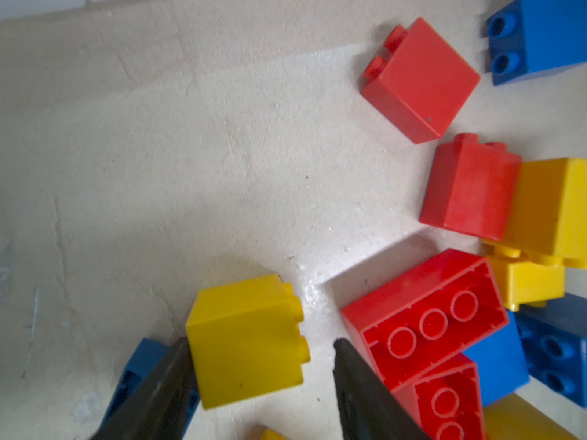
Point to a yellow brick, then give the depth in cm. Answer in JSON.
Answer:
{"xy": [245, 334], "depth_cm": 8.5}

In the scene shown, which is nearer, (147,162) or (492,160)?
(147,162)

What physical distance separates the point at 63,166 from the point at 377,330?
0.158 m

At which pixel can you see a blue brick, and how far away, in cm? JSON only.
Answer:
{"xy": [142, 362], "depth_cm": 9.4}

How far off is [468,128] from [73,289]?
20.8 cm

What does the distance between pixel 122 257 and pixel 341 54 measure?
13.7 centimetres

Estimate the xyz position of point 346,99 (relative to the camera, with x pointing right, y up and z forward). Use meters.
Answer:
(0.025, 0.055, 0.123)

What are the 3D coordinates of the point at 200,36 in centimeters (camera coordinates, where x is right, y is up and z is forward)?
(-4.2, 7.7, 10.5)

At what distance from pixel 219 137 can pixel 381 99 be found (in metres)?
0.077

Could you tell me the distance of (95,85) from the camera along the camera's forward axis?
9.7 centimetres

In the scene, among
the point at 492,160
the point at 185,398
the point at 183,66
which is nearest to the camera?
the point at 185,398

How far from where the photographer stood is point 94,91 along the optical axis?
97mm

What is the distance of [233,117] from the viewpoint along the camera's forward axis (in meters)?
0.112

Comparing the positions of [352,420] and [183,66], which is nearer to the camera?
[352,420]

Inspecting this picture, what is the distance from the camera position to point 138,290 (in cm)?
10.9

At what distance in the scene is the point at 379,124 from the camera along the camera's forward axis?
12.8 cm

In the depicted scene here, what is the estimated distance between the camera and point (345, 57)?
0.121 metres

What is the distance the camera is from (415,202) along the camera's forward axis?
5.39 inches

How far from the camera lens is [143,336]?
0.367 feet
